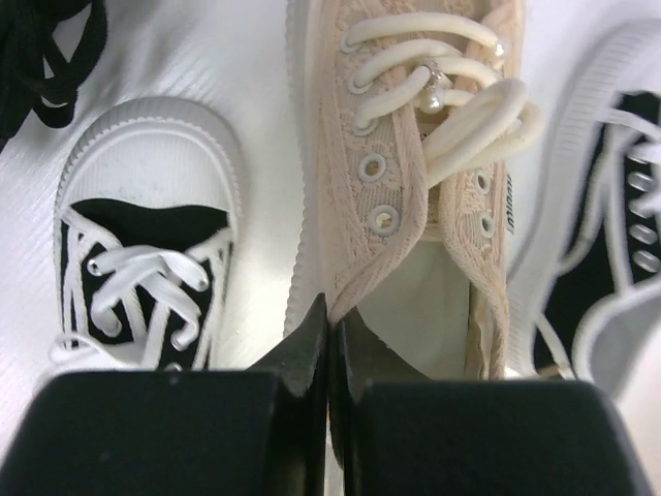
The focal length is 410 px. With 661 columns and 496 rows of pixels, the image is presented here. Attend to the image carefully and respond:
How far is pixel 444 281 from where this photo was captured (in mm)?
153

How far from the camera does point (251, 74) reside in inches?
8.64

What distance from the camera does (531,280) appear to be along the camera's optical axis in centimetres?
27.9

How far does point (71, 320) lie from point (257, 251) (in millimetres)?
105

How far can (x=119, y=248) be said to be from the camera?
0.619 ft

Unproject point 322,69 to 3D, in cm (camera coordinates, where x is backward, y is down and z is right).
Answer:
(-13.9, -6.2, -0.5)

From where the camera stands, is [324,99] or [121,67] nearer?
[324,99]

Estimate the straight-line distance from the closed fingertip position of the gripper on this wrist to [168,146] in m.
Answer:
0.107

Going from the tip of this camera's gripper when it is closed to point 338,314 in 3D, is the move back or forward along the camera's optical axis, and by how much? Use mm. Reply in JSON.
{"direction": "back", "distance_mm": 34}

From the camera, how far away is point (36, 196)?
0.706ft

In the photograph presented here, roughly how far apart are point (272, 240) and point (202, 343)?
78 mm

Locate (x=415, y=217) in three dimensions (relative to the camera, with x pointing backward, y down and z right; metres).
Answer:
(-0.118, -0.009, 0.023)

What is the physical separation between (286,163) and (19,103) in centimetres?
12.7

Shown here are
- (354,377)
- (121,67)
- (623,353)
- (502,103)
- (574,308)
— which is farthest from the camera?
(623,353)

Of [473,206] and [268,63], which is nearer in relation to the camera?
[473,206]

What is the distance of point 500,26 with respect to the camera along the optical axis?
0.477 feet

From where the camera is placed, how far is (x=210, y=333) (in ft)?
0.680

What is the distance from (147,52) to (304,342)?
0.612 ft

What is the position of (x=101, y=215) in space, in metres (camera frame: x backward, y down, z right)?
(-0.188, -0.016, -0.110)

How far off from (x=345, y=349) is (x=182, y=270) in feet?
0.408

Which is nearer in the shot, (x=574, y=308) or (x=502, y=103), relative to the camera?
(x=502, y=103)

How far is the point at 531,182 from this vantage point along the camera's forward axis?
284mm

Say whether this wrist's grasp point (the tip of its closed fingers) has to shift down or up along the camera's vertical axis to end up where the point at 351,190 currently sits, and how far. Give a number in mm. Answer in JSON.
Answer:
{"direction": "up", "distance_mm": 37}

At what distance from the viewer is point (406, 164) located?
122 mm

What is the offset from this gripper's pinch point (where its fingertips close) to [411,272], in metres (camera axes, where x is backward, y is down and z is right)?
(-0.006, -0.010, 0.030)

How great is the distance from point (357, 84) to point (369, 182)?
0.112ft

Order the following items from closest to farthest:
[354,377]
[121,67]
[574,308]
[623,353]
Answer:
1. [354,377]
2. [121,67]
3. [574,308]
4. [623,353]
